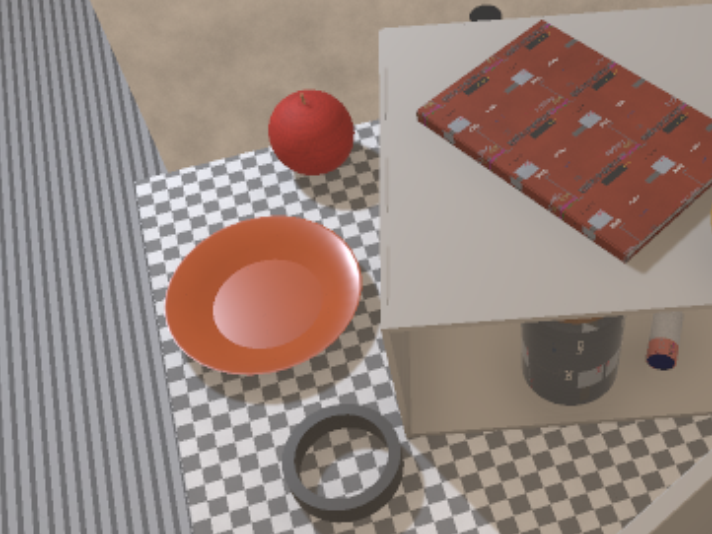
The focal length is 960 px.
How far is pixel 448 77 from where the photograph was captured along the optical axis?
81.7 cm

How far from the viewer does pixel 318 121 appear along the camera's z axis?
3.077ft

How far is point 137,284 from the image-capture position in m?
1.769

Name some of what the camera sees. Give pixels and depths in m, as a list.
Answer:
- book (584, 138): 0.738 m
- plate (263, 294): 0.905 m
- battery (665, 339): 0.777 m

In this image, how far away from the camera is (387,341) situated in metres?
0.680

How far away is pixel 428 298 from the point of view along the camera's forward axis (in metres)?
0.678

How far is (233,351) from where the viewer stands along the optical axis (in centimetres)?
86.4

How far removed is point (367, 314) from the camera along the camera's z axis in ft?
2.881

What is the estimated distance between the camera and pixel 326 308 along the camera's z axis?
34.68 inches
